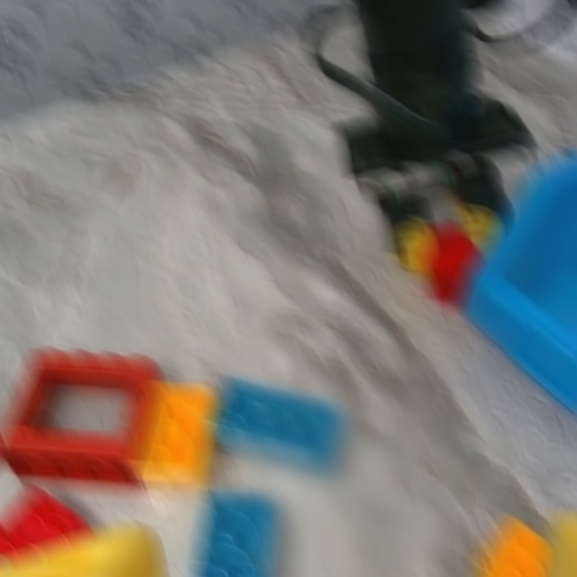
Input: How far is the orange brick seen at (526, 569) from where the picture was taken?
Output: 11.7 inches from the camera.
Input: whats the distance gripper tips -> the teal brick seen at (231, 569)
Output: 8.7 inches from the fingertips.
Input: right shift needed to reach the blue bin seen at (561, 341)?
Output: Yes.
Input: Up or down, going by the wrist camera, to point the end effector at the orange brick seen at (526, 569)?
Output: Move the hand down.
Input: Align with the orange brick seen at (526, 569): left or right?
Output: Hmm, right.
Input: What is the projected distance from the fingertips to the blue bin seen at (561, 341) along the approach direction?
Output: Approx. 9.1 inches.
